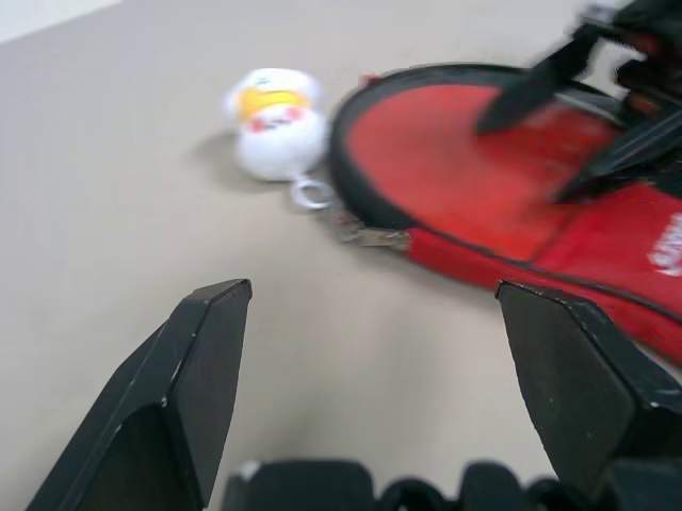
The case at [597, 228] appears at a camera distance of 17.7 cm.
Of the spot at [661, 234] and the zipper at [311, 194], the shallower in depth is the spot at [661, 234].
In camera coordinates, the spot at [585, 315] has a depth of 7.3 cm.
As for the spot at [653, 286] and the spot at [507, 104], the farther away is the spot at [507, 104].
